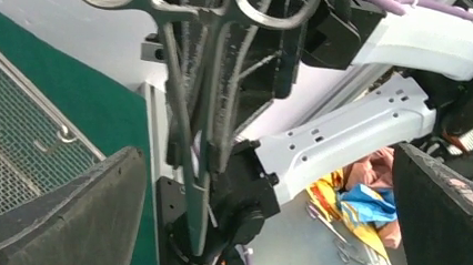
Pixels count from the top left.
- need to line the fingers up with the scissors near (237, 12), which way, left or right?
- I'd say left.
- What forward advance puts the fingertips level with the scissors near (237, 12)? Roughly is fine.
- Looks like 0.06 m.
